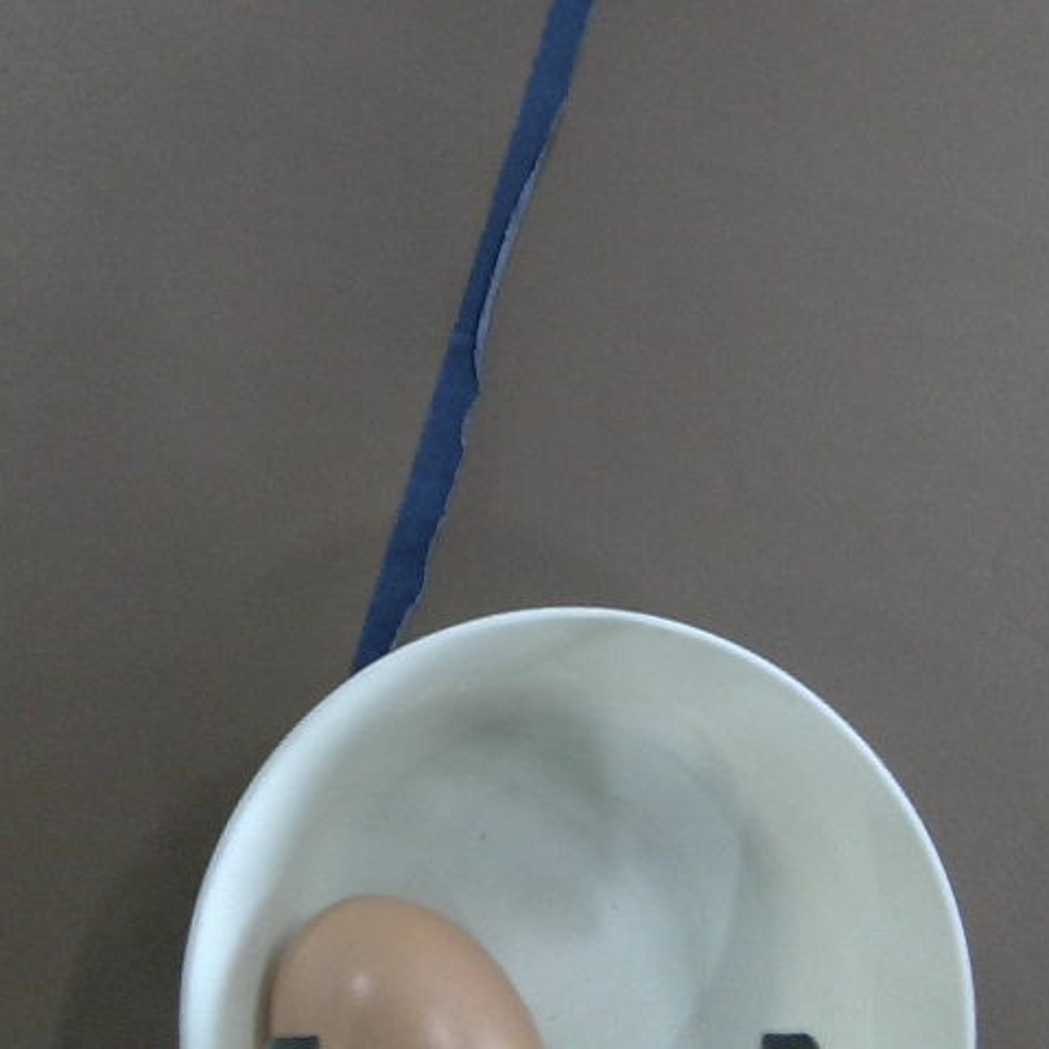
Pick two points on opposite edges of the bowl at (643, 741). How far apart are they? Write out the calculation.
Actual span ≈ 10.9 cm
Edge pixels: (226, 828), (923, 828)
Span in the image = 923 - 226 = 697 px
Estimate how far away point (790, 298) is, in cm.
22.8
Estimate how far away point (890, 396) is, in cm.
22.4
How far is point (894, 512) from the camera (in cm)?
21.9
